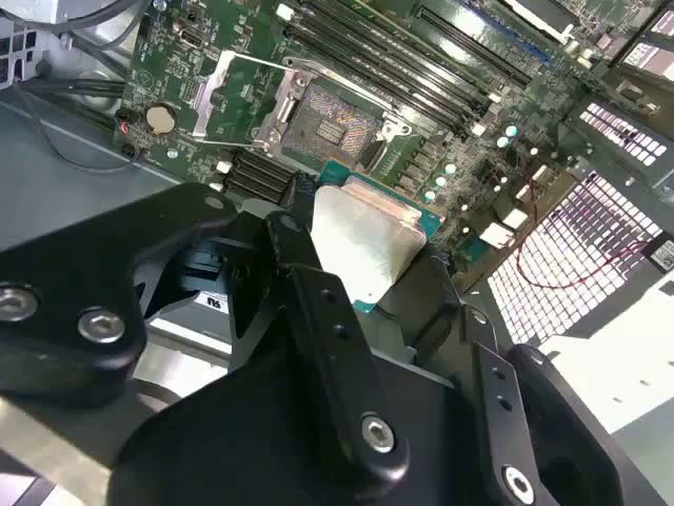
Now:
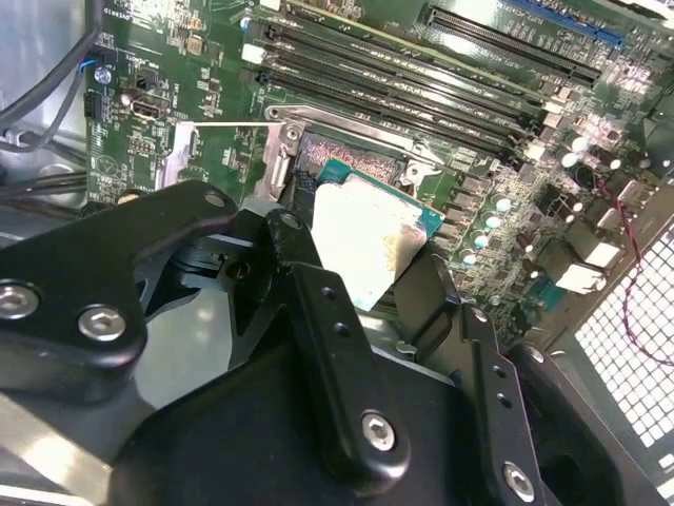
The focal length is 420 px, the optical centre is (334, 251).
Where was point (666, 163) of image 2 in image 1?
[569, 158]
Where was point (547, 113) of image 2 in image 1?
[491, 102]
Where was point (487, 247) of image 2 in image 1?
[433, 202]
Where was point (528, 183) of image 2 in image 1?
[471, 156]
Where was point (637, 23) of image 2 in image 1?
[546, 44]
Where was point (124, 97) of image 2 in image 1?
[175, 25]
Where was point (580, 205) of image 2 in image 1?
[506, 178]
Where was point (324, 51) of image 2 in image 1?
[337, 21]
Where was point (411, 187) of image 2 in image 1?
[384, 142]
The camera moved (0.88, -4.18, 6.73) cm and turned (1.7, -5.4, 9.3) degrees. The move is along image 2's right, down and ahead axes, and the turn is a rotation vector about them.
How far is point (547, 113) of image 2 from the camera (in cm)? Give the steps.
Match in image 1: (491, 102)
Lens distortion: small
Corrected for the turn = (491, 102) rotated by (-1.7, 5.4, -9.3) degrees = (509, 83)
Parallax in x = 509 − 547 = -38 px
Pixels from centre = 509 − 334 = 175 px
Depth = (focal length × move right − pixels from centre × move ahead) ÷ parallax = (420 × 0.88 − 175 × 6.73) ÷ (-38) = (369.6 − 1177.75) ÷ (-38) = -808.15 ÷ (-38) = 21.3 cm
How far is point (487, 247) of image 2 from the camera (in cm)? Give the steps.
Match in image 1: (433, 202)
Lens distortion: small
Corrected for the turn = (433, 202) rotated by (-1.7, 5.4, -9.3) degrees = (467, 194)
Parallax in y = 194 − 247 = -53 px
Pixels from centre = 194 − 251 = -57 px
Depth = (focal length × move down − pixels from centre × move ahead) ÷ parallax = (420 × (-4.18) − (-57) × 6.73) ÷ (-53) = (-1755.6 − (-383.61)) ÷ (-53) = -1371.99 ÷ (-53) = 25.9 cm
